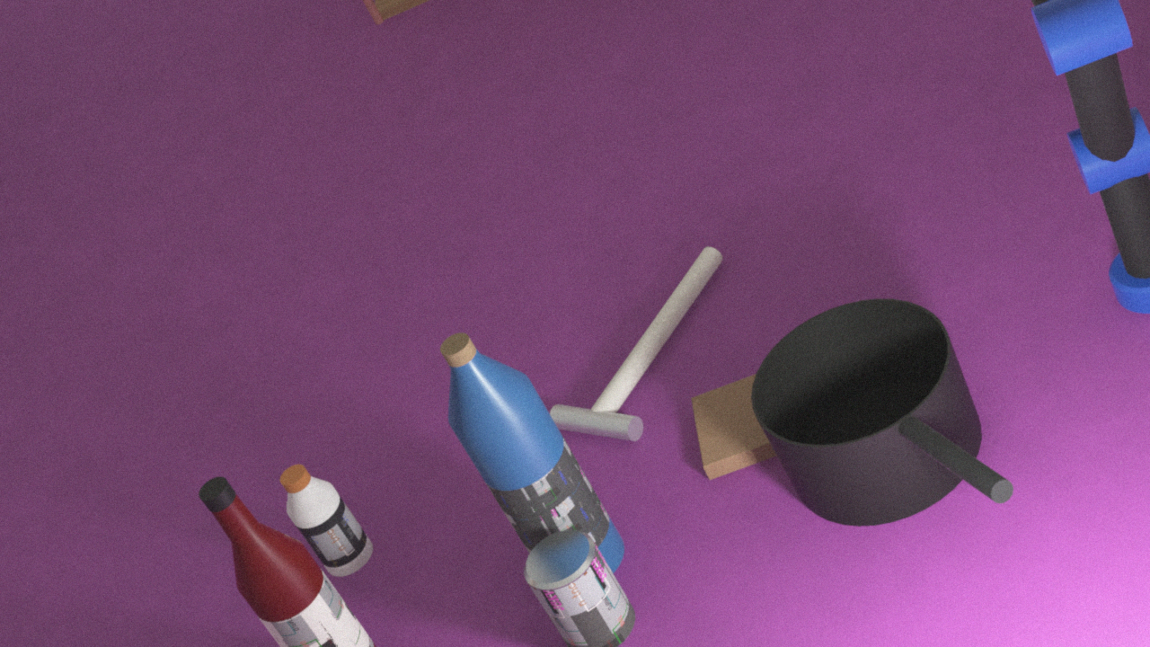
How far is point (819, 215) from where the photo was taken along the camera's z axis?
2445 mm

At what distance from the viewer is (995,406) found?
82.69 inches

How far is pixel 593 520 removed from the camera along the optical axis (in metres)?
2.112

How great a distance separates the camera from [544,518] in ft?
6.825

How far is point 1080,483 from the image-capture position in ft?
6.498

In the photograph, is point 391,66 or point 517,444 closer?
point 517,444

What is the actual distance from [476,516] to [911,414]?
54.4 centimetres

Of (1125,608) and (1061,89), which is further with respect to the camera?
(1061,89)

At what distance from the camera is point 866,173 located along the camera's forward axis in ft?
8.093

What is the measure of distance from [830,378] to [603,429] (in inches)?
10.41

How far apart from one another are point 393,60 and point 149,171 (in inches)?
16.01

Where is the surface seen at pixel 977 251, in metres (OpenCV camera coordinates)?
(0.431, -0.077, 2.285)

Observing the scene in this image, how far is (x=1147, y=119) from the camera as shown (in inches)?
91.80

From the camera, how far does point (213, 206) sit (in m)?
3.038

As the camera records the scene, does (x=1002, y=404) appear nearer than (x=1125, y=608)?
No

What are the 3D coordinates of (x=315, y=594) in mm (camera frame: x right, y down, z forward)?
(-251, 262, 2066)

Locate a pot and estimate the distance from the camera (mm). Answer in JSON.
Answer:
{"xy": [862, 394], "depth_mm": 2185}

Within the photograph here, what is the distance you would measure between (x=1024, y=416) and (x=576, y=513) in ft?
1.463
